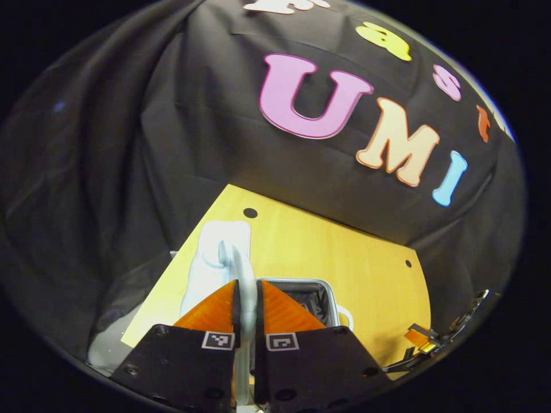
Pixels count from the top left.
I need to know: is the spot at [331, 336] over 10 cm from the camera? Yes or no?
No
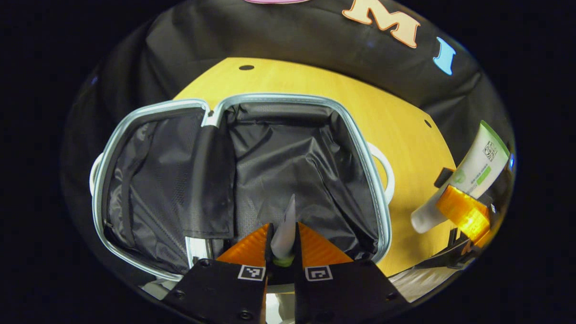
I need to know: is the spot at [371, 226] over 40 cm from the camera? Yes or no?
No
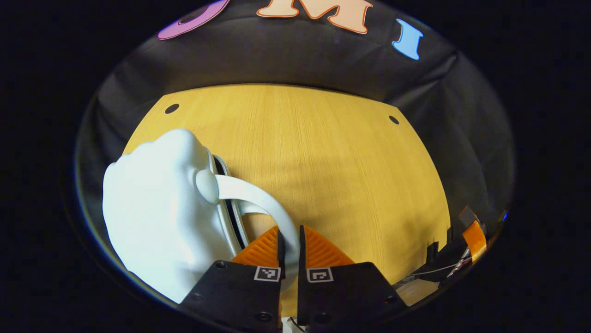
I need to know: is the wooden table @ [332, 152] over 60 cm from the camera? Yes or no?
No
